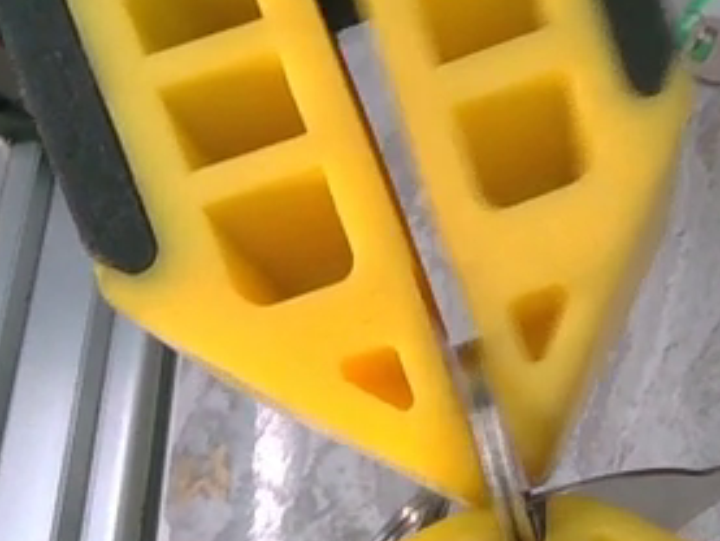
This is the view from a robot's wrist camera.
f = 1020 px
**Quick one: point (x=1, y=120) or point (x=591, y=469), which is farther out from the camera?**
Point (x=1, y=120).

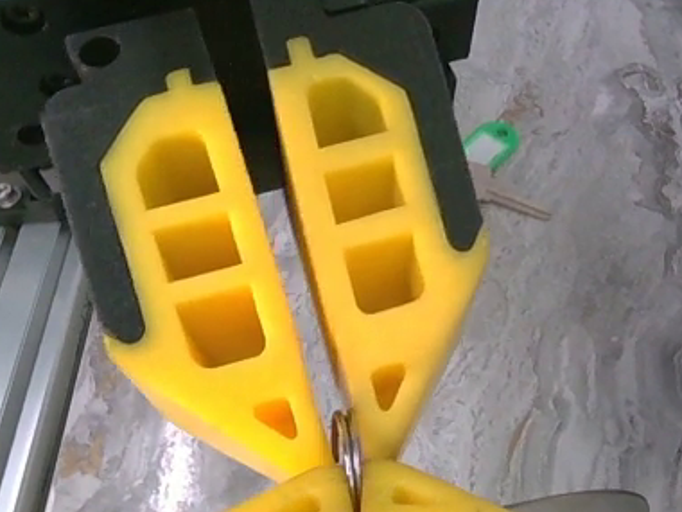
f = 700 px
**Quick one: point (x=437, y=462) or point (x=67, y=153), which is farther out from the camera?**
Point (x=437, y=462).

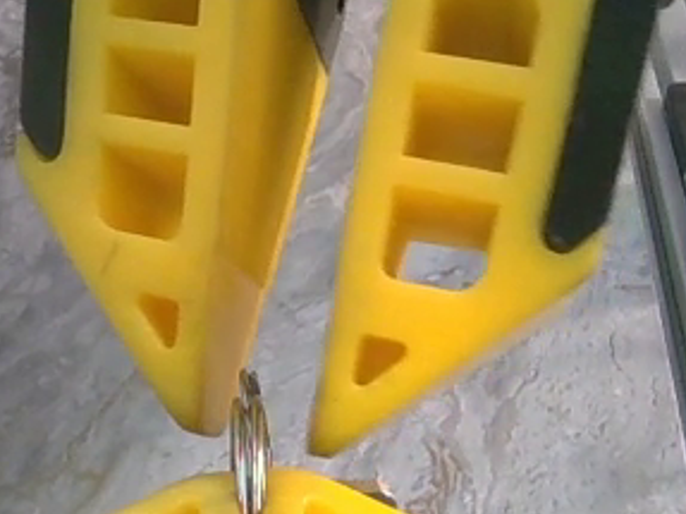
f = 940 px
**Quick one: point (x=455, y=400) or point (x=321, y=240), which is farther out from the camera?**
Point (x=321, y=240).

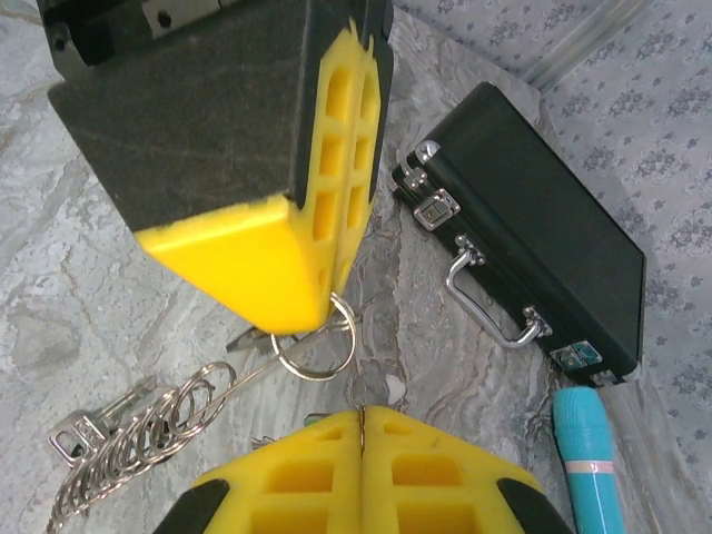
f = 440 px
**Quick one: point (x=253, y=312) or point (x=535, y=325), which is farther out from the camera?**
Point (x=535, y=325).

